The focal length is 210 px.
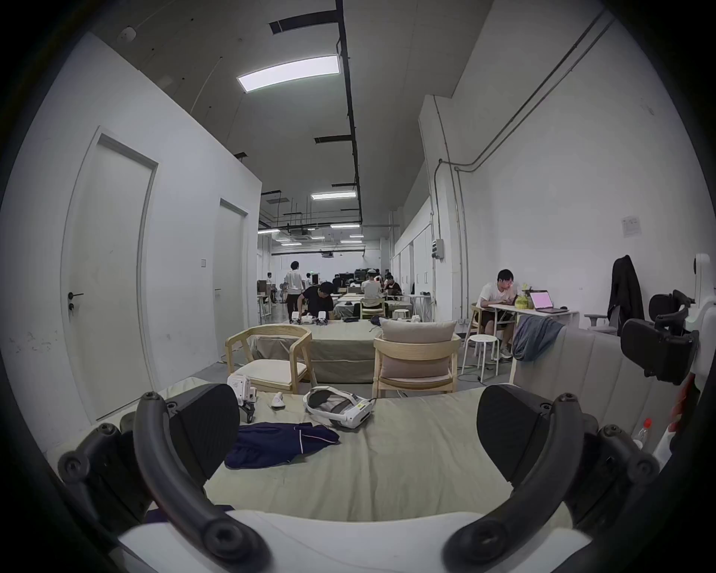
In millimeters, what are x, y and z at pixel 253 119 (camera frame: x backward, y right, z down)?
(-3789, -2621, -4203)

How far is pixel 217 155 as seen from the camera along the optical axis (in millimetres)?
2140

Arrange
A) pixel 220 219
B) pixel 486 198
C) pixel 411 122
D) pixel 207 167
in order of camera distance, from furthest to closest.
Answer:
1. pixel 411 122
2. pixel 486 198
3. pixel 220 219
4. pixel 207 167

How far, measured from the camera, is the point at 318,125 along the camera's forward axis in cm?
445.1

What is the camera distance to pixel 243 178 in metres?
2.945

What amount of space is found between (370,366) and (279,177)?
7.710 meters

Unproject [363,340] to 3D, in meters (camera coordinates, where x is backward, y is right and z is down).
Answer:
(-1.976, 0.043, 0.508)

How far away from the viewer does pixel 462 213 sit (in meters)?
3.440

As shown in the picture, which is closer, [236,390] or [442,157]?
[236,390]

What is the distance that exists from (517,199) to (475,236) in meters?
1.193

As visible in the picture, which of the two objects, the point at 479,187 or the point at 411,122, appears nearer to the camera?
the point at 479,187

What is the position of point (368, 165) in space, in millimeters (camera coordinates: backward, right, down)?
(-6508, 334, -4193)

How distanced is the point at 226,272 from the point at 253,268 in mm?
713

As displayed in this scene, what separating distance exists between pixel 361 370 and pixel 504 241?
2.756m

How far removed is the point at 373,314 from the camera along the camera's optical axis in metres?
4.704

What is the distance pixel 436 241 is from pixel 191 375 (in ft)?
14.618

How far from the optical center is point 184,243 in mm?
1833

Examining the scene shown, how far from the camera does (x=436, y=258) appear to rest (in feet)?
13.449

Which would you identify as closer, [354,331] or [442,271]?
[354,331]

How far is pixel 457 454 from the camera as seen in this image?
0.507 metres

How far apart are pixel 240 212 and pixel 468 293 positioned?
13.780 ft

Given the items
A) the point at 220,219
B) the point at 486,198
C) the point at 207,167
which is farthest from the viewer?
the point at 486,198

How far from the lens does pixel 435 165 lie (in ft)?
12.709
